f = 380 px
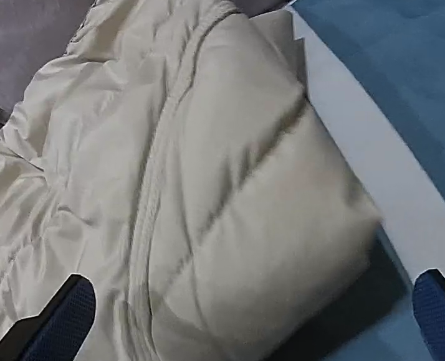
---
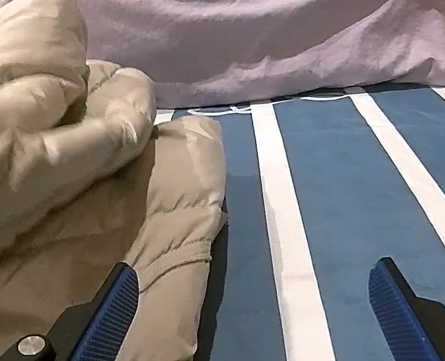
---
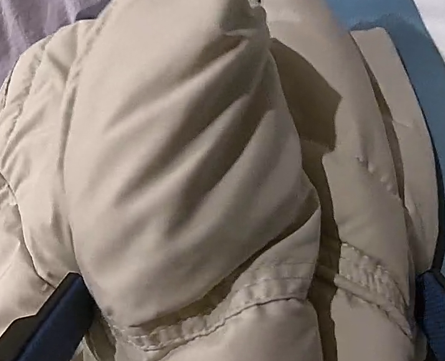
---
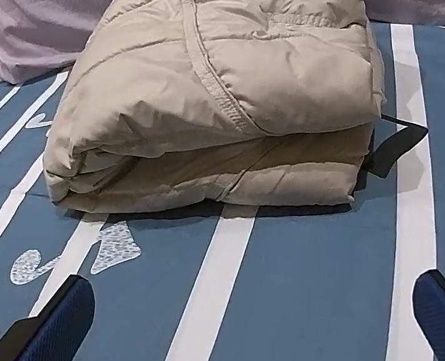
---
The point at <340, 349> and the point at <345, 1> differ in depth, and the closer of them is the point at <340, 349>.
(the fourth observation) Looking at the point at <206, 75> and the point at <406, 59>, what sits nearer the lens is the point at <206, 75>.
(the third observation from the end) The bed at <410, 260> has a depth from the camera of 24.5 centimetres.
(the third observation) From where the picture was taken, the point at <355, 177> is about 9.9 centimetres away.
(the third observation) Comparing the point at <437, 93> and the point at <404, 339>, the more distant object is the point at <437, 93>.
